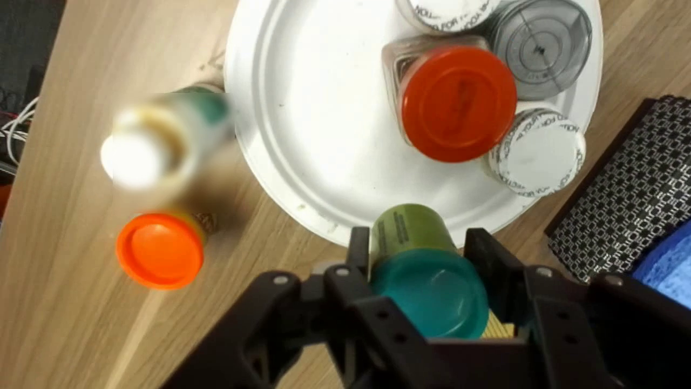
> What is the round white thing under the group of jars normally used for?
serving or holding food
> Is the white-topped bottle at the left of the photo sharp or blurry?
blurry
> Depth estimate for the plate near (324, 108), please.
25.6 centimetres.
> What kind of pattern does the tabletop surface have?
wood grain
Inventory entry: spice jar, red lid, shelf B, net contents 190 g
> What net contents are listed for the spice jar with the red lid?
190 g
